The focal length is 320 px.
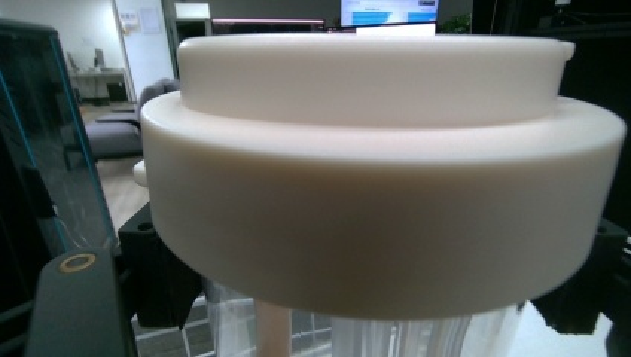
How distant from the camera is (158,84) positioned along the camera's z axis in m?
2.881

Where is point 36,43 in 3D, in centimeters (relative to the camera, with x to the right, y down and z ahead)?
(-102.7, -49.7, 118.0)

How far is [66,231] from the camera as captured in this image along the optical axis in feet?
4.149

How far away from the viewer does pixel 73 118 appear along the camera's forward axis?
140.1cm

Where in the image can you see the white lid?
[380, 185]

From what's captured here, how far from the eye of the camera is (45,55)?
1.230 metres

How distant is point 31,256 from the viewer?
106.3 centimetres

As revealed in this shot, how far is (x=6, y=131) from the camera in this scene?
37.87 inches

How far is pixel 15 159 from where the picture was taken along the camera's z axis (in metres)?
0.979

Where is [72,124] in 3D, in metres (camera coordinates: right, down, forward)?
(-1.054, -0.237, 1.387)

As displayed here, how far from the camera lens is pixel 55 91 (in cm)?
128.2
